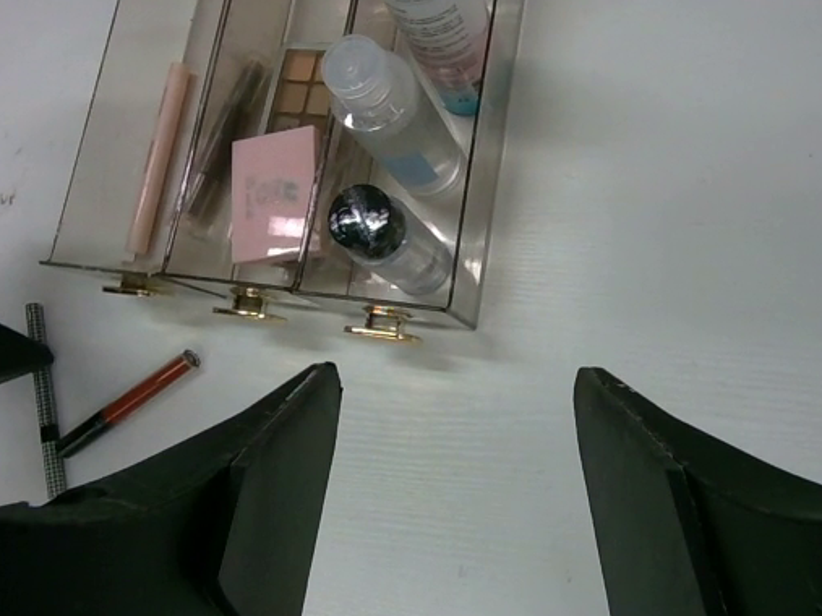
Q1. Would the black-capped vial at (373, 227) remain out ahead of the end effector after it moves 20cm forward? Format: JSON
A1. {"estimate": false}

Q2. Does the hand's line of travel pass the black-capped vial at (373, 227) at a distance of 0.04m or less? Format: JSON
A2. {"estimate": false}

